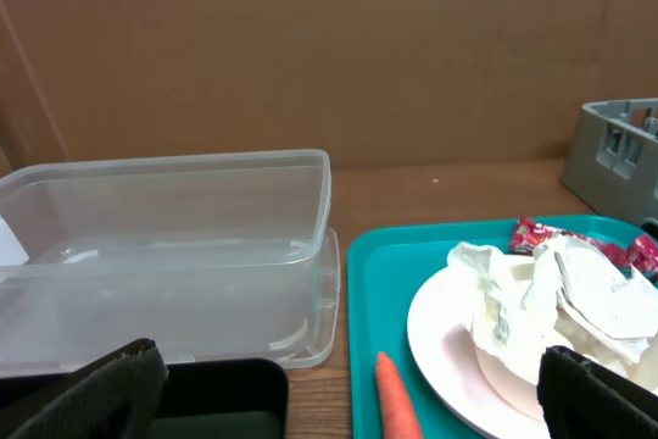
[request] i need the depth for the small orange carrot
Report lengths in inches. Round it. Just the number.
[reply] 9
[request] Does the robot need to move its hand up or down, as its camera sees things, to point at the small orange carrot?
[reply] down
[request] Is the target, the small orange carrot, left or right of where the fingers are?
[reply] right
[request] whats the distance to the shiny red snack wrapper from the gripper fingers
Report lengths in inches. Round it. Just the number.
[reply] 14
